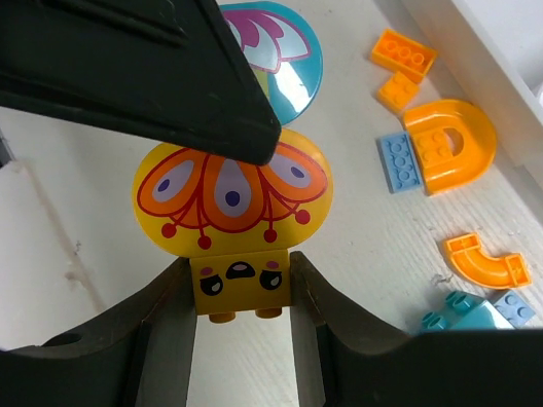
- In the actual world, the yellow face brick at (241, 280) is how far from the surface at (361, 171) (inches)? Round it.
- about 5 in
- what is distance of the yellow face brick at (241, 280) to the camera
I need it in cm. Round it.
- about 13 cm
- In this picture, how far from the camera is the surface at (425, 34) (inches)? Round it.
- about 9 in
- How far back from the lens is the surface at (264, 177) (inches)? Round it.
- about 5 in
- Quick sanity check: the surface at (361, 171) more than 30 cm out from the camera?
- nope
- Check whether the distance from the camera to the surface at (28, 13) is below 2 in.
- nope
